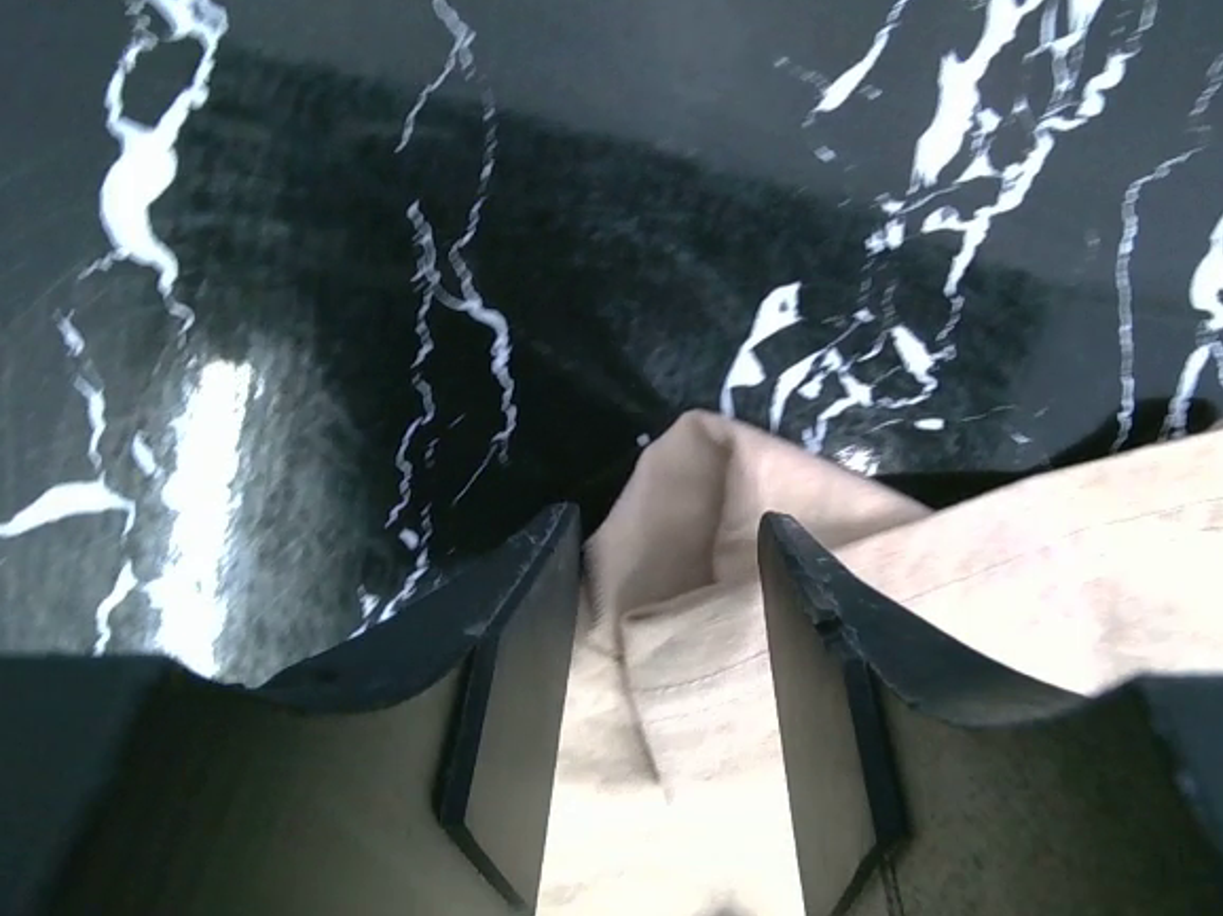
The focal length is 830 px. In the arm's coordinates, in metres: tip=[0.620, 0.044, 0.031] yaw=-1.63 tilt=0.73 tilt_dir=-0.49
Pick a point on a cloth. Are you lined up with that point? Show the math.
Cloth: at (1103, 572)
Spot straight below the gripper: (663, 521)
Error right in the picture ≈ 0.101 m
Error up in the picture ≈ -0.021 m
Picture right, in the arm's axes = (cos(yaw), sin(yaw)) = (cos(-1.63), sin(-1.63)) = (-0.059, -0.998)
Picture up, in the arm's axes = (-sin(yaw), cos(yaw)) = (0.998, -0.059)
Move = error right × picture right + error up × picture up = 0.101 × (-0.059, -0.998) + (-0.021) × (0.998, -0.059) = (-0.027, -0.100) m
New position = tip + move = (0.620, 0.044) + (-0.027, -0.100) = (0.593, -0.056) m
Distance to move = √((-0.027)² + (-0.100)²) = 0.104 m
Lined up (within 0.02 m)? 0.104 ≥ 0.02, so no
